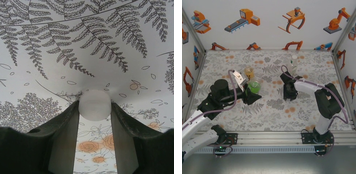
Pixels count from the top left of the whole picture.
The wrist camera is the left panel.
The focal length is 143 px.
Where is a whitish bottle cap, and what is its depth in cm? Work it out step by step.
Position in the image: (95, 105)
Opposite edges: (94, 89), (94, 121)
Size in pixels = 121 − 89 = 32 px
True size ≈ 3.1 cm
Distance = focal length × true size ÷ size in pixels = 143 × 3.1 ÷ 32 = 13.9 cm
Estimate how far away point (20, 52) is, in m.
0.117
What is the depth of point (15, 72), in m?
0.129
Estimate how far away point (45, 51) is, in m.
0.116
